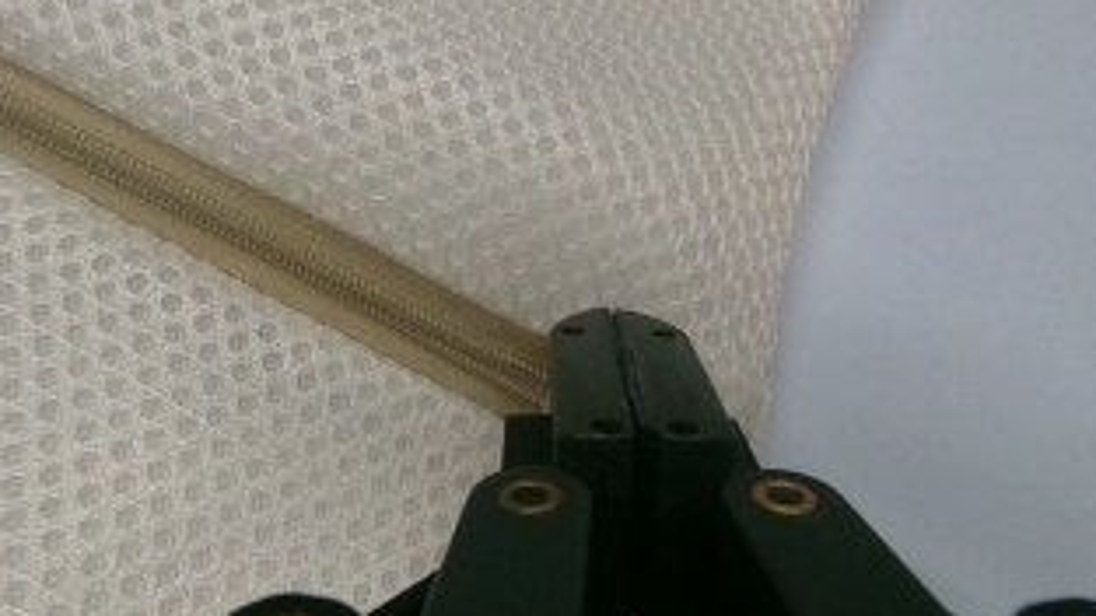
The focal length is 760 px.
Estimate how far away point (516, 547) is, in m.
0.060
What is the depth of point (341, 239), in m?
0.099
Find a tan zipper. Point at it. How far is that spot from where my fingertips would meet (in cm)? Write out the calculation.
Where the fingertips would meet: at (605, 393), depth ≈ 11.2 cm
Tan zipper: at (183, 201), depth ≈ 9.9 cm
Ahead = object depth - fingertip depth = 9.9 - 11.2 = -1.3 cm
Right of the fingertips ≈ -5.6 cm
Down from the fingertips ≈ -2.6 cm
Distance = sqrt(ahead^2 + right^2 + down^2) = sqrt((-1.3)^2 + (-5.6)^2 + (-2.6)^2) = 6.3 cm
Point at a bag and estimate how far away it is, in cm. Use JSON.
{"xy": [232, 176], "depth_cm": 10.0}
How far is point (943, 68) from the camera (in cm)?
14.9
